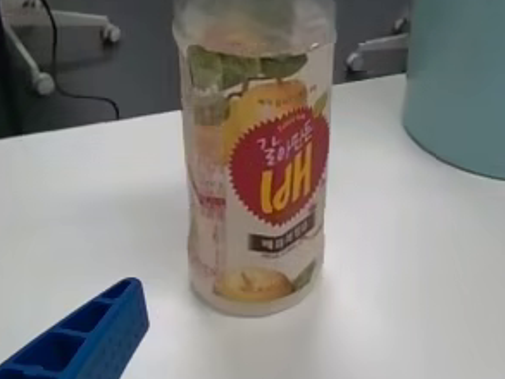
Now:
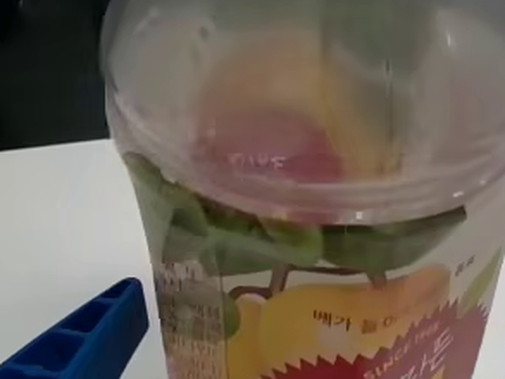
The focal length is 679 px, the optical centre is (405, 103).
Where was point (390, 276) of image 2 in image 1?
[283, 80]
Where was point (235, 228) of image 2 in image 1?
[229, 62]
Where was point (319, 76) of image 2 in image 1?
[255, 10]
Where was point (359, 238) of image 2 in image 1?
[272, 63]
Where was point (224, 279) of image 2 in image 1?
[225, 91]
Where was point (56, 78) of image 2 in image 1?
out of view
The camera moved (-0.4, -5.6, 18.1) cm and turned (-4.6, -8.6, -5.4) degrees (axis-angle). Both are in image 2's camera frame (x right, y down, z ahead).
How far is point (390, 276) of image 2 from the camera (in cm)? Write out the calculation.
Same point in image 1: (283, 80)
Lens distortion: small
Without the rotation = (283, 80) rotated by (4.6, 8.6, 5.4) degrees = (391, 19)
Parallax in y = 19 - 276 = -257 px
Pixels from centre = 19 - 103 = -84 px
Depth = (focal length · move down - pixels from centre · move ahead) / parallax = (679 · (-5.6) - (-84) · 18.1) / (-257) = (-3802.4 - (-1520.4)) / (-257) = -2282 / (-257) = 8.9 cm
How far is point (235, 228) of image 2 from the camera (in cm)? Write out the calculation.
Same point in image 1: (229, 62)
Lens distortion: small
Without the rotation = (229, 62) rotated by (4.6, 8.6, 5.4) degrees = (340, -3)
Parallax in y = -3 - 228 = -231 px
Pixels from centre = -3 - 103 = -106 px
Depth = (focal length · move down - pixels from centre · move ahead) / parallax = (679 · (-5.6) - (-106) · 18.1) / (-231) = (-3802.4 - (-1918.6)) / (-231) = -1883.8 / (-231) = 8.2 cm
